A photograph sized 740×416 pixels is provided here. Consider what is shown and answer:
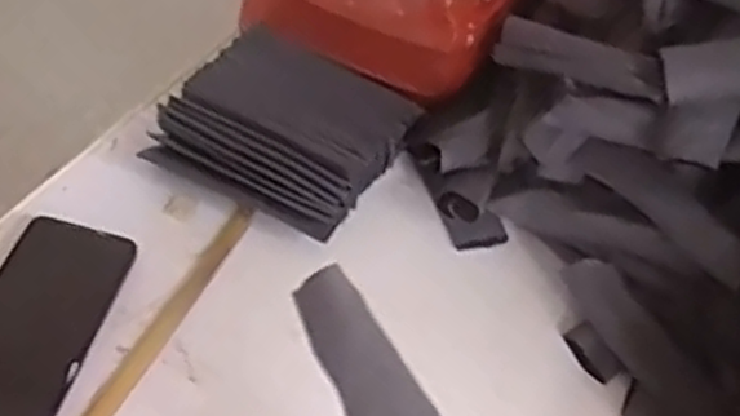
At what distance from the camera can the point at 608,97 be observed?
638mm

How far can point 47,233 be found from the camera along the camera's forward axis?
646mm

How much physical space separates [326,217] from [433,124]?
0.365 ft

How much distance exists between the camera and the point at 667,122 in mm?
604

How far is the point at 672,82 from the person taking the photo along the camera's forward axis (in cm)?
60.1

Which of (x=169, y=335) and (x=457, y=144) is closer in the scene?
(x=169, y=335)

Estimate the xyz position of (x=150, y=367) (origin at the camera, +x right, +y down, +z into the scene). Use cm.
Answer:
(-13.7, 9.9, 60.3)

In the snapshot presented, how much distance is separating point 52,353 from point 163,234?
11.9cm

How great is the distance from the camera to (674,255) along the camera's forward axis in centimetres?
64.8

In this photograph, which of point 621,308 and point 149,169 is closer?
point 621,308

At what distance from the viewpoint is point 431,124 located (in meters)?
0.714

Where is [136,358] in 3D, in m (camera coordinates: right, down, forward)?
(-0.147, 0.094, 0.605)

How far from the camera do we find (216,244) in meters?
0.669

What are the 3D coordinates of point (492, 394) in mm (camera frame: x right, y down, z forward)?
(77, 117, 626)

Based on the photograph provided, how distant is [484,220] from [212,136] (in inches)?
8.12

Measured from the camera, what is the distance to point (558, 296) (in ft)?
2.232

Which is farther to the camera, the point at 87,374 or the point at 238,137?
the point at 238,137

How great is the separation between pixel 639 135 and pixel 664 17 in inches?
3.08

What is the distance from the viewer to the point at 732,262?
60.3 cm

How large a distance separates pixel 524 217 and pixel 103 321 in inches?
11.50

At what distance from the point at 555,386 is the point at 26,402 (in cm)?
32.7
